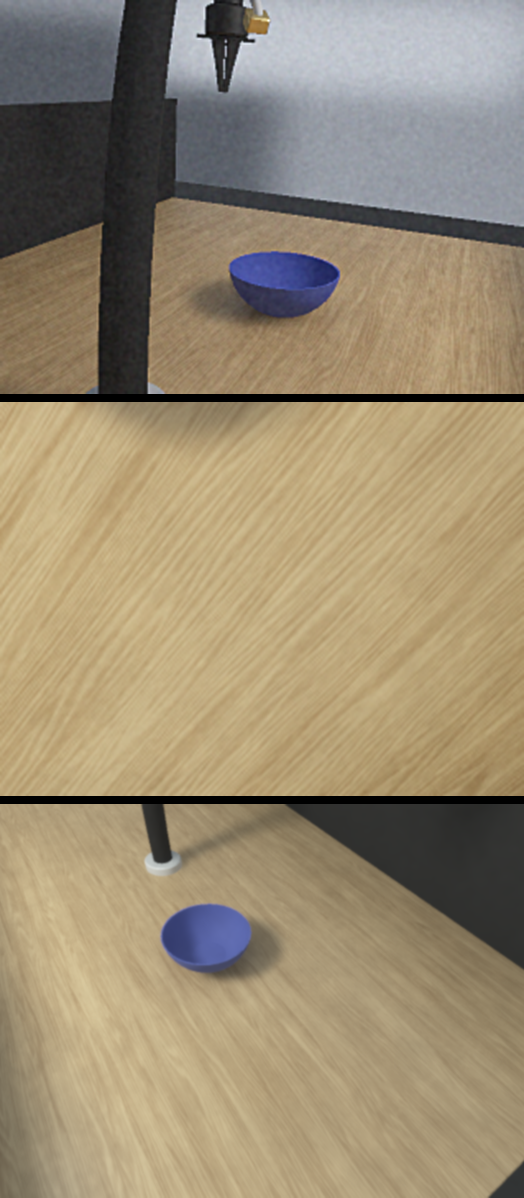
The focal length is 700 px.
Estimate the distance from the camera to the spot at pixel (392, 666). (Unit: centimetres) Format: JSON
Answer: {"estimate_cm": 48.8}
How far is the spot at pixel (193, 588) from me, looking through this camera? (Unit: centimetres) Format: JSON
Answer: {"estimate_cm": 45.2}
From this vantage point, how far off is the spot at pixel (85, 630)? (Unit: centimetres) Format: JSON
Answer: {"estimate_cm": 46.1}
From this vantage point, how far off is the spot at pixel (8, 489)? (Unit: centimetres) Format: JSON
Answer: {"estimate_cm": 41.4}
depth of the spot at pixel (158, 598)
(Unit: centimetres) Format: JSON
Answer: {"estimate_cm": 45.3}
Could you work out the distance between the spot at pixel (85, 630) and the spot at pixel (8, 489)? (Unit: centimetres) Format: JSON
Answer: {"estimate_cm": 10.3}
what is distance of the spot at pixel (361, 518) to the camera
(Unit: centimetres) Format: JSON
Answer: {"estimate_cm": 43.7}
is the spot at pixel (27, 629) closer than 58 cm to the camera
Format: JSON
Answer: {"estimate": true}
